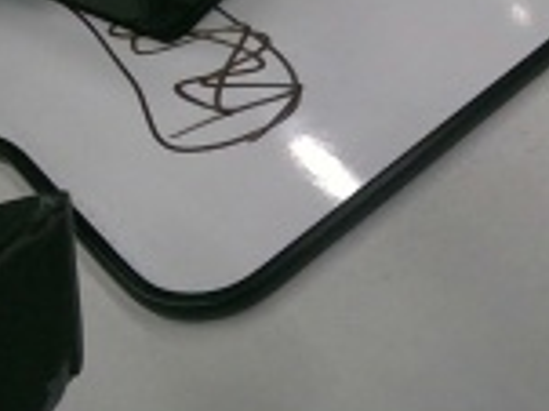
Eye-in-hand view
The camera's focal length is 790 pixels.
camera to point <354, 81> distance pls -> 18.2 cm
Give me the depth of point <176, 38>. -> 19.9 cm
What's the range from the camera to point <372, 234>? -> 16.2 cm
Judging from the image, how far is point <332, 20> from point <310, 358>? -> 8.9 cm
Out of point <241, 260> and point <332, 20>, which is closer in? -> point <241, 260>
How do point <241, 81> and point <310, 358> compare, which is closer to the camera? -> point <310, 358>
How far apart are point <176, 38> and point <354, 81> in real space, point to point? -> 4.8 cm
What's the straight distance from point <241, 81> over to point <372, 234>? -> 5.1 cm
